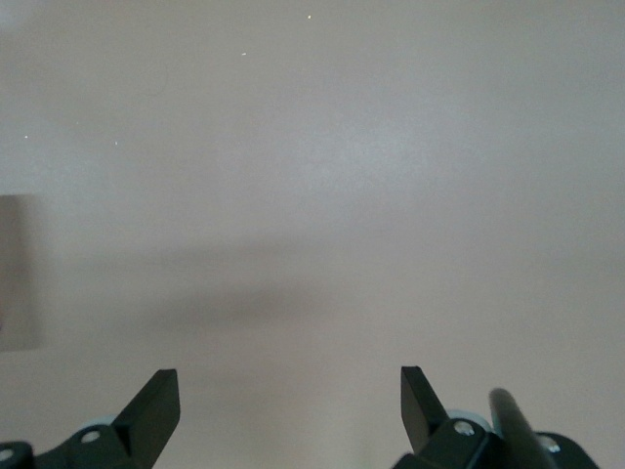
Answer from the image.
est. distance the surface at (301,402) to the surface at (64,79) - 0.639 metres
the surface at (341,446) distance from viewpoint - 0.653 metres
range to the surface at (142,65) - 0.574 metres
